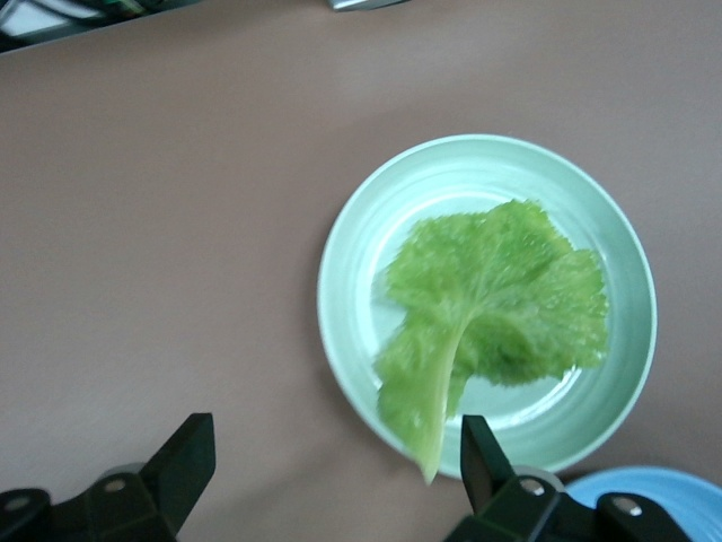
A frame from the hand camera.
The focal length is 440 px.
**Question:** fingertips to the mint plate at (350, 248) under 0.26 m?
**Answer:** Yes.

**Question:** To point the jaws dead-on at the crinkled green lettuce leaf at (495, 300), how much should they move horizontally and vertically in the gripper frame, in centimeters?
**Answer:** 8.4 cm to the right and 4.1 cm up.

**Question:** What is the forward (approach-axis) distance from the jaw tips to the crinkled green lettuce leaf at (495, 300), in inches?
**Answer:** Around 3.4 in.

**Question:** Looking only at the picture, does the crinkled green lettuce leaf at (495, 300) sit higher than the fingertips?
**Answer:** Yes.

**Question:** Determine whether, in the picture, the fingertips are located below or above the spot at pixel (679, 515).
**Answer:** Above.

